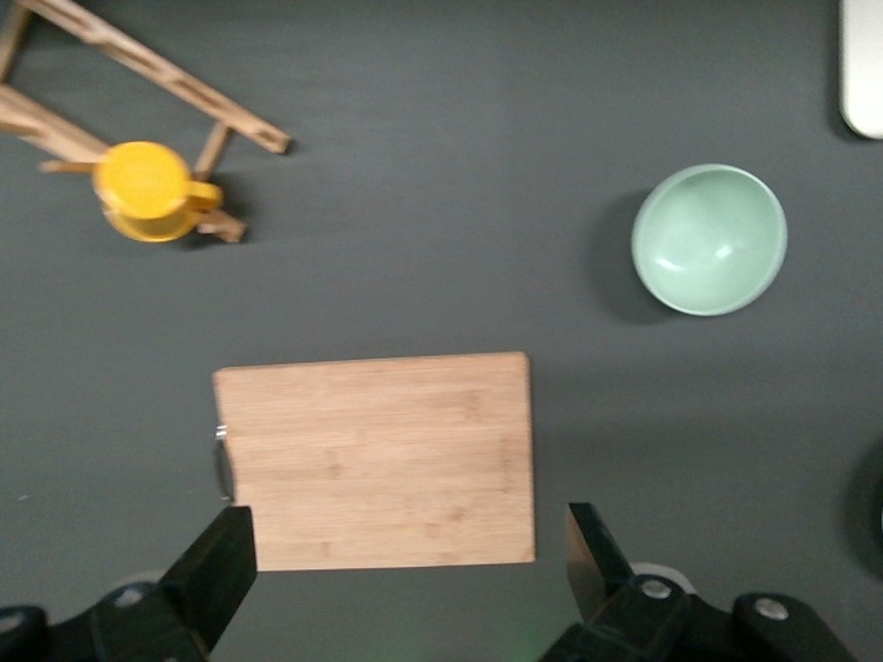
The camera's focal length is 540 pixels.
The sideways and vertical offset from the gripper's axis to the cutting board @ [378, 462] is 6 cm left and 11 cm down.
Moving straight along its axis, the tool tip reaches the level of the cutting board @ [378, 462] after 41 cm.
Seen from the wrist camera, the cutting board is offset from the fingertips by 6 cm left.
